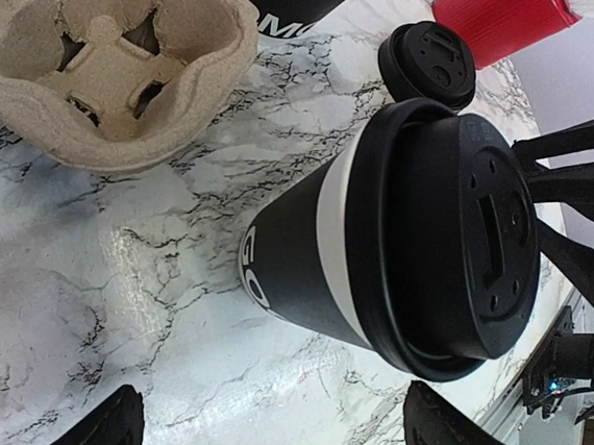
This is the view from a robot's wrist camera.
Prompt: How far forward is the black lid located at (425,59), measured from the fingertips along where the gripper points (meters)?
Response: 0.206 m more.

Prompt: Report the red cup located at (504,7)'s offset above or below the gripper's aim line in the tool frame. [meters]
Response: The up/down offset of the red cup located at (504,7) from the tool axis, in the tool frame, is 0.180 m up.

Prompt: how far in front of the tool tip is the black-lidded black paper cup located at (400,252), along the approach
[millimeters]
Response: 9 mm more.

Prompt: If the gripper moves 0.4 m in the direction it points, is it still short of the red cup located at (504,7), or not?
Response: No

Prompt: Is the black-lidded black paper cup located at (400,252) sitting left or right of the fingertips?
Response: From what I can see, right.

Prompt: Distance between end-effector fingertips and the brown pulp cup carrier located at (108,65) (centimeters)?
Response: 15.7 cm from the fingertips.

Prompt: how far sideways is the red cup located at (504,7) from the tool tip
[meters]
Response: It's 0.241 m right.

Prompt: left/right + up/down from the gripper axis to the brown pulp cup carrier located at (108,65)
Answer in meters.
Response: It's 0.077 m left and 0.095 m up.

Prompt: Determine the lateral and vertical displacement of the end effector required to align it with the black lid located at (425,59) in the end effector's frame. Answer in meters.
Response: It's 0.121 m right and 0.104 m up in the gripper's frame.

